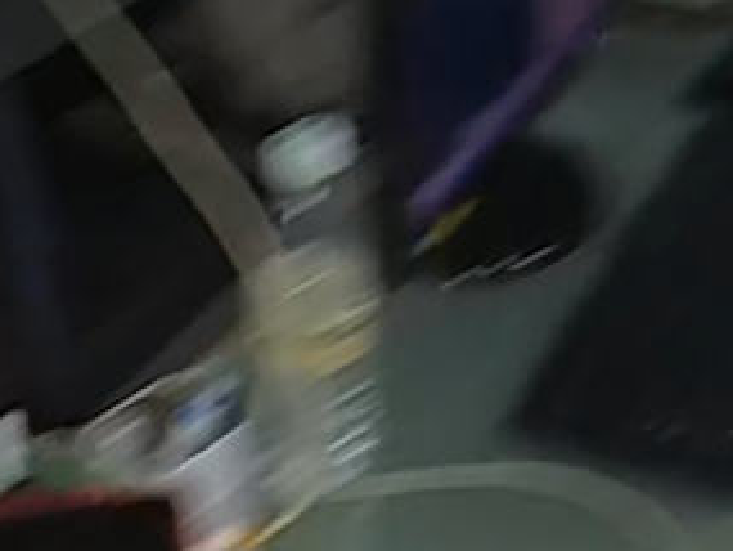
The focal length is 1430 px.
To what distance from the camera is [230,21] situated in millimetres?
1738

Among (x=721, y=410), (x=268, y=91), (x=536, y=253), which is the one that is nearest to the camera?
(x=721, y=410)

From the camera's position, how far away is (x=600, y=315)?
1034 mm

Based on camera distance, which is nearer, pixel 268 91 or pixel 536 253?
pixel 536 253

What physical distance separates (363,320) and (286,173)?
115 millimetres

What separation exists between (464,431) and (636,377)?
0.424ft

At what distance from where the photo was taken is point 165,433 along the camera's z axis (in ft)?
2.403

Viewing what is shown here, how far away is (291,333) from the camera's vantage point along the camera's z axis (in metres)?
0.815

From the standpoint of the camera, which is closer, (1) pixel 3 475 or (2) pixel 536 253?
(1) pixel 3 475

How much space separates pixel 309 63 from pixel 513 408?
0.732 meters

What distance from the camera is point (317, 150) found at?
0.750 m

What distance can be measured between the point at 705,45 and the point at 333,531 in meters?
0.652

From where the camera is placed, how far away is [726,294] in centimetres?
101.4

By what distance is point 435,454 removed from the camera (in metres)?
0.994

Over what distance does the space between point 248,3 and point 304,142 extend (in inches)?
38.92

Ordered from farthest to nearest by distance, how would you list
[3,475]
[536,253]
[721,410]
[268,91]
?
[268,91] → [536,253] → [721,410] → [3,475]

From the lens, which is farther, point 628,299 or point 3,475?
point 628,299

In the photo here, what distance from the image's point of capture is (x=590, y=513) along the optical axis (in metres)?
0.853

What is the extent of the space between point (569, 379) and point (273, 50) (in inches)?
31.32

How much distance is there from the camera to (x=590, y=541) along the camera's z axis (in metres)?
0.853

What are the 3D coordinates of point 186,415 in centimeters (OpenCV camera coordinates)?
(-9.0, 7.1, 73.1)

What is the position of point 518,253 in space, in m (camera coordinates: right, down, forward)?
(0.117, -0.017, 1.104)

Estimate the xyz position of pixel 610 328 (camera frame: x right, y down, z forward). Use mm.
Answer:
(177, 38, 1029)
